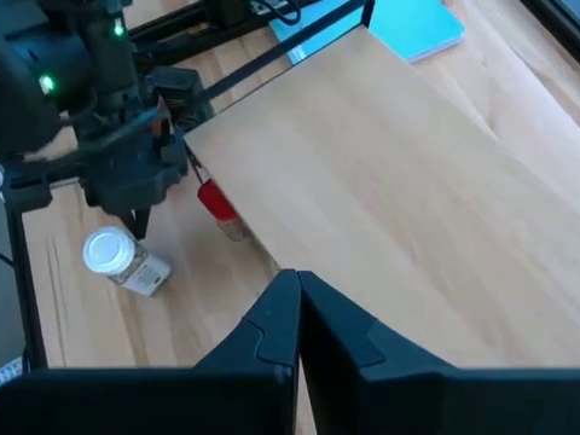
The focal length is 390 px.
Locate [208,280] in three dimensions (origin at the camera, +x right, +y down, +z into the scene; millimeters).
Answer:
(-93, 72, 437)

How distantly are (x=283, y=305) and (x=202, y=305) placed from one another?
0.368m

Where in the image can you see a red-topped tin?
(215, 198)

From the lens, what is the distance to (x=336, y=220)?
0.306 m

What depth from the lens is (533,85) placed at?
0.500 metres

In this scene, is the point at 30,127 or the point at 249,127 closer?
the point at 30,127

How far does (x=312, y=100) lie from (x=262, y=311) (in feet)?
0.972

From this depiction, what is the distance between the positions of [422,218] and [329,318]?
246 millimetres

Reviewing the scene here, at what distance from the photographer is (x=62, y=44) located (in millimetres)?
212

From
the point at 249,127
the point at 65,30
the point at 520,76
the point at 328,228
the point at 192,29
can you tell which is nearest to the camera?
the point at 65,30

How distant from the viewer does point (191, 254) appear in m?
0.449

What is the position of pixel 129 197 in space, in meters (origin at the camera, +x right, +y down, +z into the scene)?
(-0.115, -0.014, 0.272)

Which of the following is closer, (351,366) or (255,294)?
(351,366)

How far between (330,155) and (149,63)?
0.334 m

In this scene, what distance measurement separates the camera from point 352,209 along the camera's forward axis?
1.013ft

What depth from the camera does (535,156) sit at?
1.532ft

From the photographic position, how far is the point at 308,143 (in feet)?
1.091

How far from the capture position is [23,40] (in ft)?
0.628
